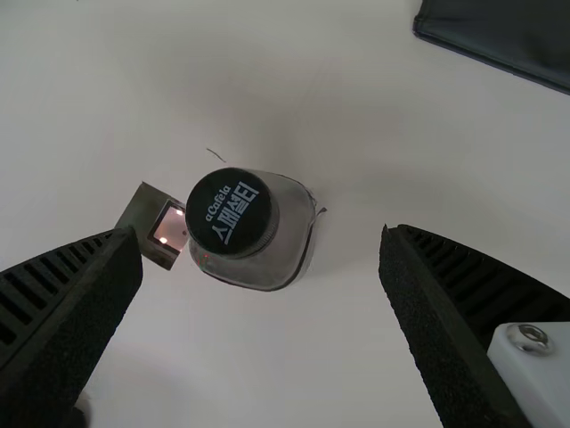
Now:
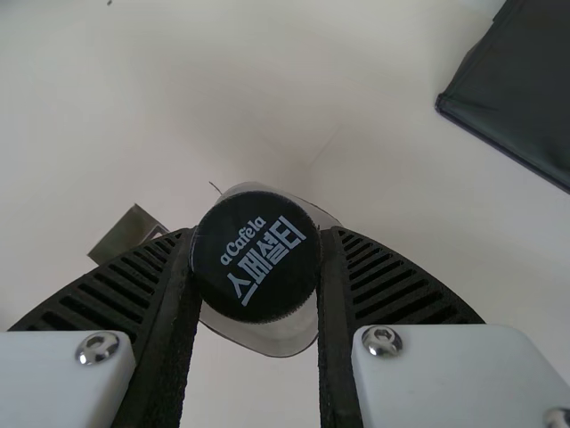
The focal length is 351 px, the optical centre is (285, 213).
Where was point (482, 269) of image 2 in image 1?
[481, 182]
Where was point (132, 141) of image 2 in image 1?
[128, 125]
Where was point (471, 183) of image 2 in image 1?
[459, 100]
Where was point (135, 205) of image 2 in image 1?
[143, 183]
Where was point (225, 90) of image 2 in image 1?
[205, 58]
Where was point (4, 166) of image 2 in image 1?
[21, 170]
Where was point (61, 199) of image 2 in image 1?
[76, 190]
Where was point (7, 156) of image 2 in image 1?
[21, 161]
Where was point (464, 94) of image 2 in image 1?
[439, 12]
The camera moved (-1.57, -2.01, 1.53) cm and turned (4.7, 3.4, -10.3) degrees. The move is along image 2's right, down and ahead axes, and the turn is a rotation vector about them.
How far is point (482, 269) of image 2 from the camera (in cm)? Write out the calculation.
In image 1: (481, 182)
Lens distortion: small
Without the rotation = (481, 182) rotated by (-4.7, -3.4, 10.3) degrees = (454, 244)
Shift in x = 454 - 482 = -28 px
Pixels from centre = 454 - 285 = 169 px
Depth = (focal length * move right - pixels from centre * move ahead) / shift = (351 * (-1.57) - 169 * 1.53) / (-28) = (-551.07 - 258.57) / (-28) = -809.64 / (-28) = 28.9 cm
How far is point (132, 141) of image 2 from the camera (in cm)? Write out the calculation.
In image 1: (128, 125)
Lens distortion: small
Without the rotation = (128, 125) rotated by (-4.7, -3.4, 10.3) degrees = (122, 124)
Shift in y = 124 - 141 = -17 px
Pixels from centre = 124 - 213 = -89 px
Depth = (focal length * move down - pixels from centre * move ahead) / shift = (351 * (-2.01) - (-89) * 1.53) / (-17) = (-705.51 - (-136.17)) / (-17) = -569.34 / (-17) = 33.5 cm
